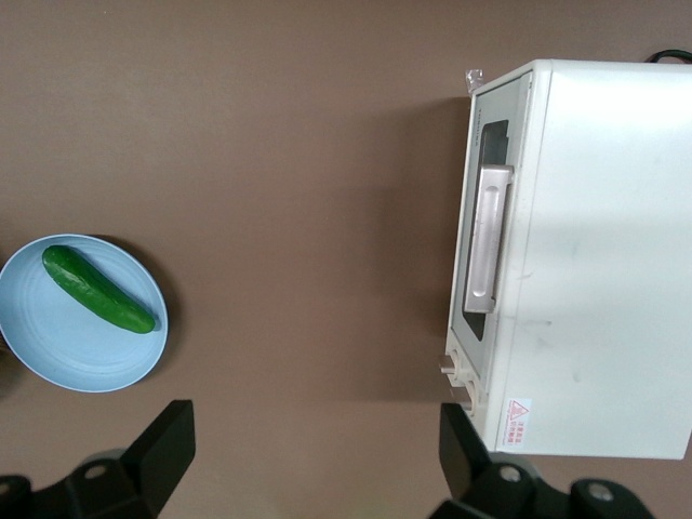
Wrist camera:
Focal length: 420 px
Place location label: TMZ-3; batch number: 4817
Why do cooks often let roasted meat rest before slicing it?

Resting helps the meat hold on to more of its juices when it is cut.

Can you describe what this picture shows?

A camera looks down on a brown surface with a green cucumber on a light blue plate at the left, a white toaster-oven-like appliance at the right, and black gripper parts along the bottom edge.

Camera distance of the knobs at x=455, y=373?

502 mm.

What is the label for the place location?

The place location label is TMZ-3.

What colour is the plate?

The plate is light blue.

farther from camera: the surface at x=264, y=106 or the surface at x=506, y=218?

The surface at x=264, y=106.

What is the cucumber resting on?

The cucumber is resting on a plate.

